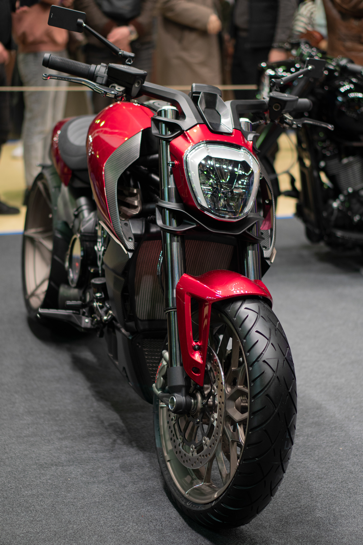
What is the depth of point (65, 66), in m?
3.13
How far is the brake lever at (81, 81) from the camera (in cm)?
304.9
